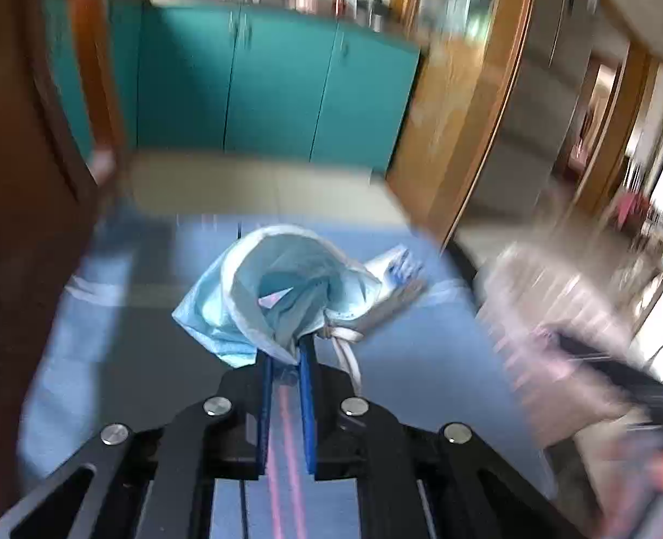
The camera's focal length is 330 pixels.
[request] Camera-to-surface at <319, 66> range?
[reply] approximately 50 inches
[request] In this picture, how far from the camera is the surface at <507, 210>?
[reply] approximately 72 inches
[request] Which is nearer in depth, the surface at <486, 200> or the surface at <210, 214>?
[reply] the surface at <210, 214>
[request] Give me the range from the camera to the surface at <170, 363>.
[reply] approximately 9 inches
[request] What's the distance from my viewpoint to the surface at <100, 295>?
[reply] approximately 10 inches
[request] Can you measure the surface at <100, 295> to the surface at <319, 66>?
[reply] approximately 54 inches
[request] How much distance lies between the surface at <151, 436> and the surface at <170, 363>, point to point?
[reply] approximately 7 inches
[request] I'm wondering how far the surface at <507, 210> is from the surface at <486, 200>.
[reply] approximately 9 inches
